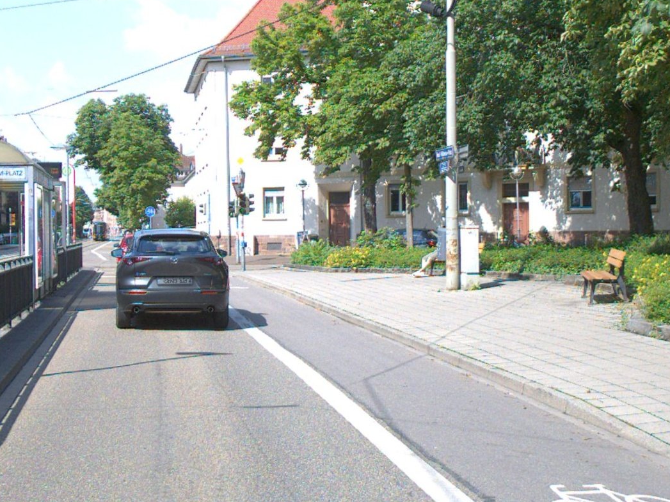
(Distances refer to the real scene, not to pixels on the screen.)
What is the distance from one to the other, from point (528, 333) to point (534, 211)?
36615mm

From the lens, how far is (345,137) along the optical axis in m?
35.3

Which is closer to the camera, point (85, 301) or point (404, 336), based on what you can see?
point (404, 336)

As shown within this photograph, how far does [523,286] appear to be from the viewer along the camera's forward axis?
73.5 feet

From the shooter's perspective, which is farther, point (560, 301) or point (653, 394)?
point (560, 301)

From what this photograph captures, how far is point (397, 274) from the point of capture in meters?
29.7

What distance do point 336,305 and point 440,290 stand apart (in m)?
3.34

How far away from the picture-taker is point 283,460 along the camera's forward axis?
7.17 m

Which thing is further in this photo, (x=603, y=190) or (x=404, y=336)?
(x=603, y=190)

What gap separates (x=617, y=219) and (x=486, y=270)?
22.5 metres

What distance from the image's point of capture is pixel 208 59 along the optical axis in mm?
54773

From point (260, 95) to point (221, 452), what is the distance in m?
42.3

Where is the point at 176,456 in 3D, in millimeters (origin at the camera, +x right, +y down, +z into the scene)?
(-1096, 1351, 7093)

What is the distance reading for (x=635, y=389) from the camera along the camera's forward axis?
31.4ft

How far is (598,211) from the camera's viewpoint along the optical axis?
47.9 meters

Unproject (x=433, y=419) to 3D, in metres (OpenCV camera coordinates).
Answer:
(0.81, 1.33, 8.67)

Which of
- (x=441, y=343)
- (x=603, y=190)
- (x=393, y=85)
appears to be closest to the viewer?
(x=441, y=343)

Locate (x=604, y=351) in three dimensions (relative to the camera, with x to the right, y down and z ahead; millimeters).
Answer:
(3058, 1087, 12000)

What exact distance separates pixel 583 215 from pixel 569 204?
3.01 ft

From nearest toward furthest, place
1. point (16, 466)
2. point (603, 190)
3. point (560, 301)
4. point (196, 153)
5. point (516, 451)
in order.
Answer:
point (16, 466) < point (516, 451) < point (560, 301) < point (603, 190) < point (196, 153)

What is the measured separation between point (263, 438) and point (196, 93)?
58047mm

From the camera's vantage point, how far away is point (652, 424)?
8.25 metres

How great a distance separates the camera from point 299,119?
154ft
